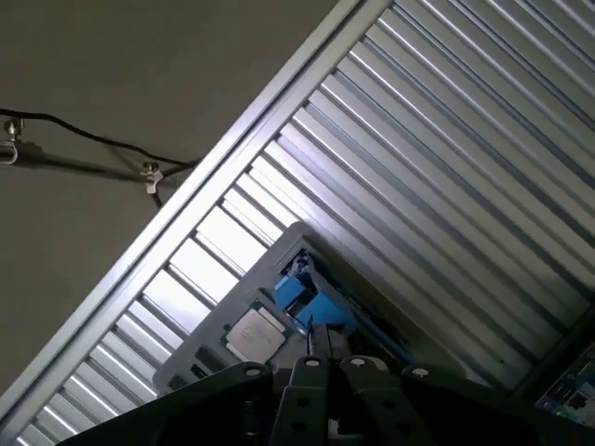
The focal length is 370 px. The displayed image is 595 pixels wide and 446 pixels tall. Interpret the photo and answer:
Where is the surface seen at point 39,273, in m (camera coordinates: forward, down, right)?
(1.127, 0.152, -0.813)

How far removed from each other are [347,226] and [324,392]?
255 millimetres

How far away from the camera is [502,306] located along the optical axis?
0.34 meters

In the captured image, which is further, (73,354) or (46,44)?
(46,44)

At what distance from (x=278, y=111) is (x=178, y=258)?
16.5cm

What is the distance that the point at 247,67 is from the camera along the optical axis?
108.4 cm

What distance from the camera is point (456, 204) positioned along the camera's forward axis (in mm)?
335

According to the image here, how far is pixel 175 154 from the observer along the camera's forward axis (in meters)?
1.09

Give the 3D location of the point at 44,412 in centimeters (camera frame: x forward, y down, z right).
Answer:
(34.5, 17.9, -24.4)

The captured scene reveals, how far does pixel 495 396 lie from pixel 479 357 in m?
0.29

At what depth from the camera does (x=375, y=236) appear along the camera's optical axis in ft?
1.10

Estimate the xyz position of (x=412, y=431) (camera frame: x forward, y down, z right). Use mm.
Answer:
(73, 42, 23)

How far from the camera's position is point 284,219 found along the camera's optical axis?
0.34 metres

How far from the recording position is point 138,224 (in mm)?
1112

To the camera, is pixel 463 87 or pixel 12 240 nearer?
pixel 463 87

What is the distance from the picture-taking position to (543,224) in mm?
334

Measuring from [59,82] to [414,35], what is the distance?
1.18 m

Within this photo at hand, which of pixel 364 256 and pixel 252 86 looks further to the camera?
pixel 252 86

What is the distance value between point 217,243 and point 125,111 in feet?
3.14

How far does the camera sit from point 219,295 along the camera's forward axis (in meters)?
0.34

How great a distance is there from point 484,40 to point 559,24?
2.70 inches
